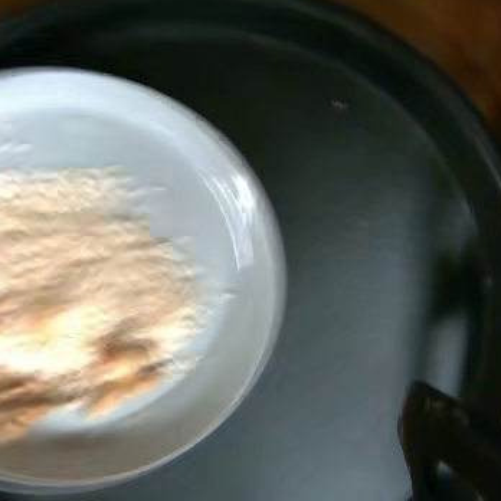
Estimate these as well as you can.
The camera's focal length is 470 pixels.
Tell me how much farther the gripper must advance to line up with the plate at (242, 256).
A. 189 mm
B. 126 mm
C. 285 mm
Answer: B. 126 mm
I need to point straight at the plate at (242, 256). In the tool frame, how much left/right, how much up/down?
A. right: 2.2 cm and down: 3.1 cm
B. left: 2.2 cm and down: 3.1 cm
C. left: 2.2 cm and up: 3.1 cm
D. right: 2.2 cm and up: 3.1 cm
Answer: A. right: 2.2 cm and down: 3.1 cm
